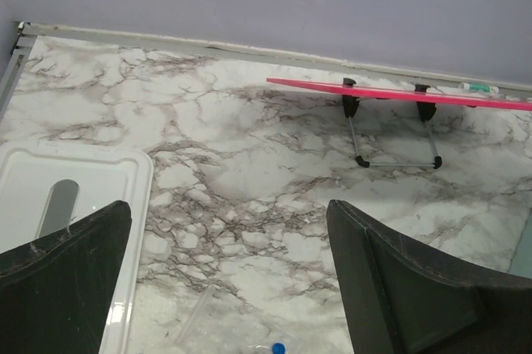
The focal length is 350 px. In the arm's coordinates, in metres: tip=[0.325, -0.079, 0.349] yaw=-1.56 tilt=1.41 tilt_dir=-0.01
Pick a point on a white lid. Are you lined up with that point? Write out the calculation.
White lid: at (23, 185)
Spot straight below the gripper: (196, 314)
Offset right in the image ≈ -0.239 m
Offset up in the image ≈ 0.151 m
Image right, in the arm's axes = (cos(yaw), sin(yaw)) = (cos(-1.56), sin(-1.56)) = (0.011, -1.000)
Image up, in the arm's axes = (-sin(yaw), cos(yaw)) = (1.000, 0.011)
Move = offset right × image right + offset up × image up = -0.239 × (0.011, -1.000) + 0.151 × (1.000, 0.011) = (0.148, 0.241) m
Target = tip + move = (0.325, -0.079) + (0.148, 0.241) = (0.473, 0.162) m
Distance to move = √(0.148² + 0.241²) = 0.283 m
Lined up (within 0.02 m)? 0.283 ≥ 0.02, so no
